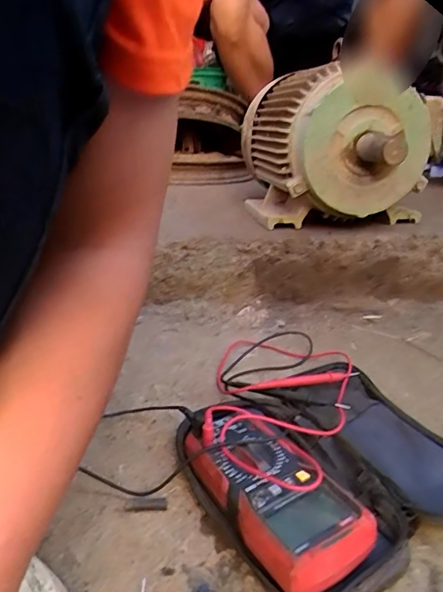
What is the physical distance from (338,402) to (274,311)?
22.8 centimetres

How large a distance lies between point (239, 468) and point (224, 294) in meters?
0.354

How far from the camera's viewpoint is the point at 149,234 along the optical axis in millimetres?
269

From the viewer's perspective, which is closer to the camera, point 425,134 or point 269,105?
point 425,134

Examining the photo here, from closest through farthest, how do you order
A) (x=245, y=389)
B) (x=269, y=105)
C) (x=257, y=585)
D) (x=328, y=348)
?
(x=257, y=585)
(x=245, y=389)
(x=328, y=348)
(x=269, y=105)

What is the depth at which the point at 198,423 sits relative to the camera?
1.518 ft

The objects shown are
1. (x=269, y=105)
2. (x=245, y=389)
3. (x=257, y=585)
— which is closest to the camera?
(x=257, y=585)

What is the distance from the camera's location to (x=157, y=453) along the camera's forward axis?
1.664 ft

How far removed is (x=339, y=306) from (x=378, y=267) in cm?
9.0

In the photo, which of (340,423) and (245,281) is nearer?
(340,423)

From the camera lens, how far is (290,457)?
1.429 ft

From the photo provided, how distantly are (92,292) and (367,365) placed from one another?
473mm

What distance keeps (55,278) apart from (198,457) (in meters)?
0.266

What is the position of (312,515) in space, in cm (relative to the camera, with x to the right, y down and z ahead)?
(7.1, 17.1, 37.9)

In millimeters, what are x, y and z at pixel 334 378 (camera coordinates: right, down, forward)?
(134, 98, 576)

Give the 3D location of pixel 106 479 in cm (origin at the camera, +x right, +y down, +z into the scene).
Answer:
(-11.0, 17.6, 46.9)

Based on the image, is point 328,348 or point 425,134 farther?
point 328,348

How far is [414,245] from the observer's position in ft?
2.462

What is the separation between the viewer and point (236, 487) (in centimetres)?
41.0

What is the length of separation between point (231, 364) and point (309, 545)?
0.306m

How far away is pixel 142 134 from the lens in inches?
9.23

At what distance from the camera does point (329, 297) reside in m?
0.765

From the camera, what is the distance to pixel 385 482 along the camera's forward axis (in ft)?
1.413
